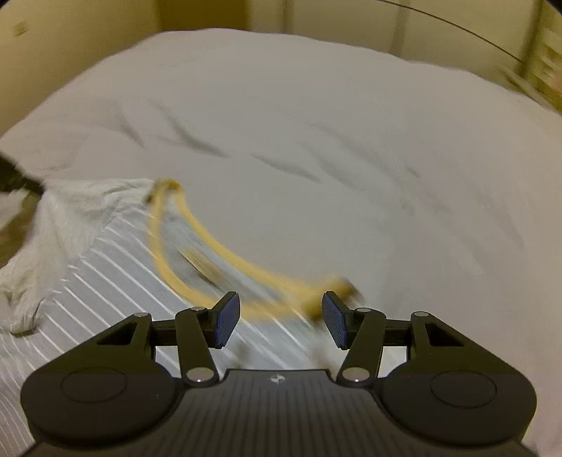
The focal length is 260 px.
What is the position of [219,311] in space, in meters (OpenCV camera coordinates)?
(-0.023, 0.030, 0.097)

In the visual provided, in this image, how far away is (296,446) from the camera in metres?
0.035

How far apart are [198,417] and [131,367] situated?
0.024 m

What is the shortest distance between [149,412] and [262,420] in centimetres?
2.3

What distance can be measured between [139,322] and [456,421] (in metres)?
0.096

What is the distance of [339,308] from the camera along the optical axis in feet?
0.337

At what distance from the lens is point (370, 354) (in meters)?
0.064

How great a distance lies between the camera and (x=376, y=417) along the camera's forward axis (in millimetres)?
40

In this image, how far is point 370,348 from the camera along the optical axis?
0.221 feet

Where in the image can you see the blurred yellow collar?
(227, 257)

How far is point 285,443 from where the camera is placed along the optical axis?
0.036m

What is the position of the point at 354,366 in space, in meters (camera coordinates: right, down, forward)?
(0.020, 0.034, 0.059)

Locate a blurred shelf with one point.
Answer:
(548, 52)

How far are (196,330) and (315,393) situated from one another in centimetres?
4.5

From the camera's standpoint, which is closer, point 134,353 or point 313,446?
point 313,446

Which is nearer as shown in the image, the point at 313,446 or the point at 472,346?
the point at 313,446

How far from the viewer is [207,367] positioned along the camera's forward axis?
0.191 feet

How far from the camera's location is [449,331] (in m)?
0.071
